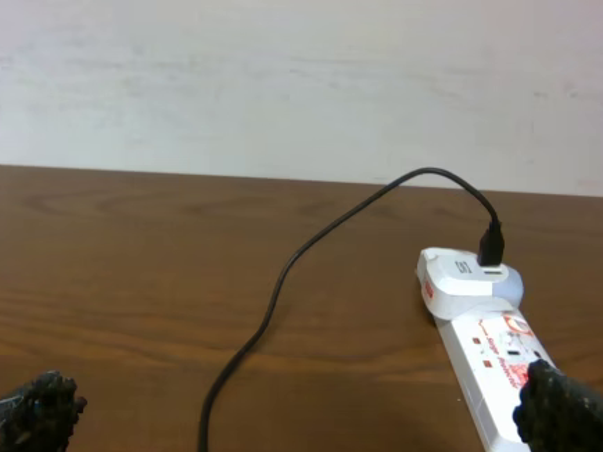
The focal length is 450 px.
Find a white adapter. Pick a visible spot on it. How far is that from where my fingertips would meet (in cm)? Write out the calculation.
Where the fingertips would meet: at (284, 412), depth ~ 9.5 cm
White adapter: at (473, 293), depth ~ 33.2 cm
Ahead = object depth - fingertip depth = 33.2 - 9.5 = 23.7 cm
Right of the fingertips ~ 13.9 cm
Down from the fingertips ~ -0.1 cm
Straight-line distance = sqrt(ahead**2 + right**2 + down**2) = sqrt(23.7**2 + 13.9**2 + (-0.1)**2) = 27.5 cm
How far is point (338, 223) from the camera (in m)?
0.487
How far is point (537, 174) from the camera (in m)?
0.613
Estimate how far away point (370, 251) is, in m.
0.466
